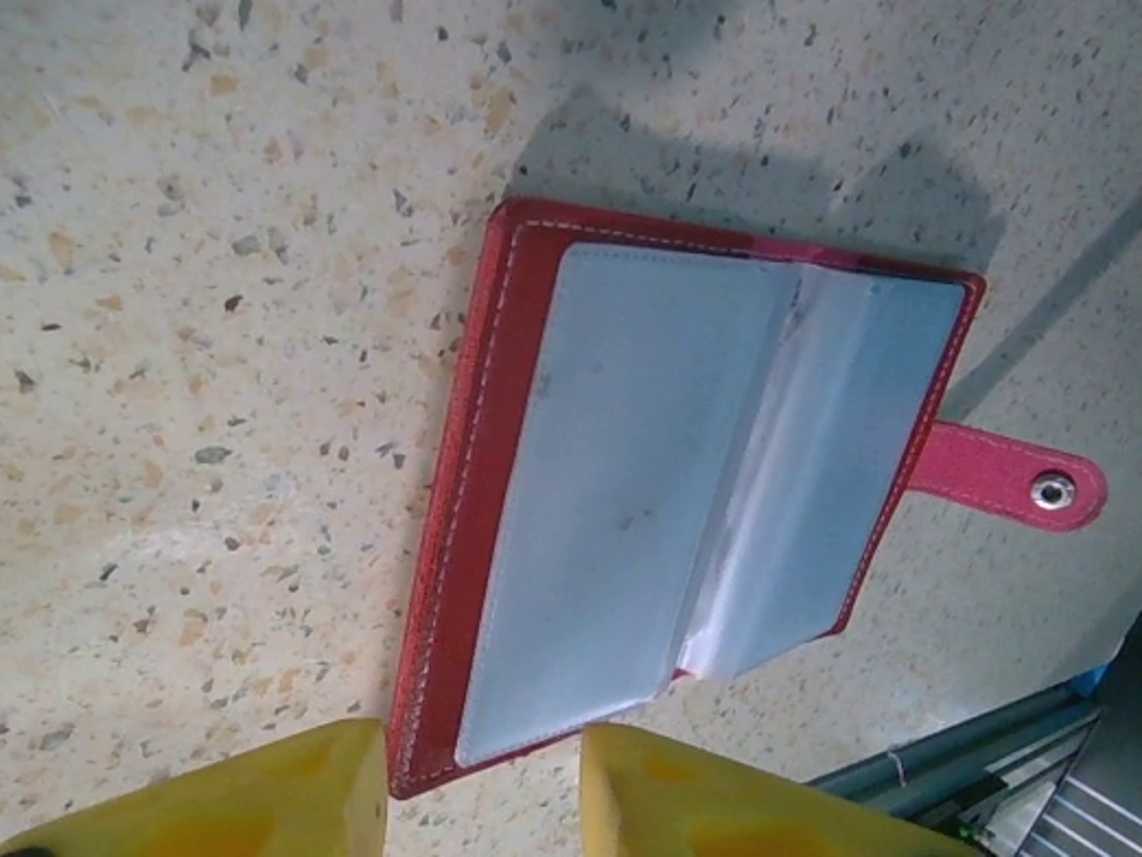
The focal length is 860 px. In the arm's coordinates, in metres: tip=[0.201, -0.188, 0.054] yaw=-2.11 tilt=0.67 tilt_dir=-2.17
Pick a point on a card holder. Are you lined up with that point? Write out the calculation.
Card holder: at (692, 416)
Where the gripper would land, going straight down: (291, 569)
Gap right in the picture ≈ 0.076 m
Gap up in the picture ≈ 0.006 m
Picture right, in the arm's axes = (cos(yaw), sin(yaw)) = (cos(-2.11), sin(-2.11)) = (-0.513, -0.858)
Picture up, in the arm's axes = (-sin(yaw), cos(yaw)) = (0.858, -0.513)
Move = gap right · picture right + gap up · picture up = 0.076 · (-0.513, -0.858) + 0.006 · (0.858, -0.513) = (-0.034, -0.068) m
Target = tip + move = (0.201, -0.188) + (-0.034, -0.068) = (0.167, -0.256) m
Length of the move = √((-0.034)² + (-0.068)²) = 0.076 m
Lined up (within 0.02 m)? 0.076 ≥ 0.02, so no
